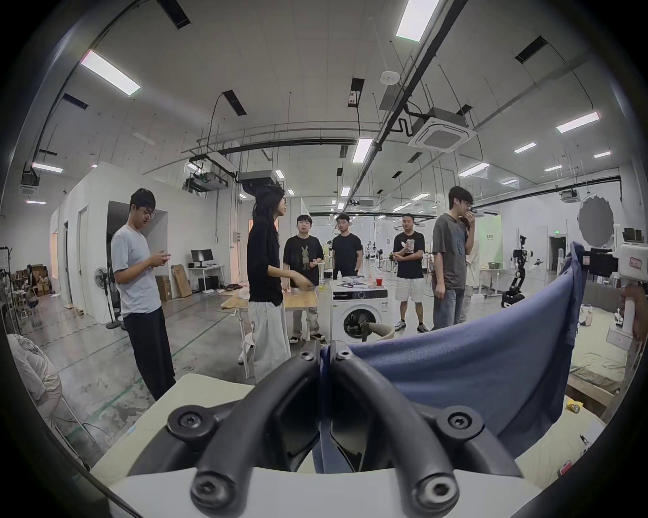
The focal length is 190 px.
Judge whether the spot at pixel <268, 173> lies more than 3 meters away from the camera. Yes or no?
yes
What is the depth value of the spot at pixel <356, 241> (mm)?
Approximately 2812 millimeters.
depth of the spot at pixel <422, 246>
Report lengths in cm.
It's roughly 243.9 centimeters from the lens.
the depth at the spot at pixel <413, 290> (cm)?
Somewhere near 248.7 centimeters.
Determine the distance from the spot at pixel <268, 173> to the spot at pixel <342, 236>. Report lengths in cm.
roughly 369.2 centimeters
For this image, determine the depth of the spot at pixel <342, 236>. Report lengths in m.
Somewhere near 2.845 meters.
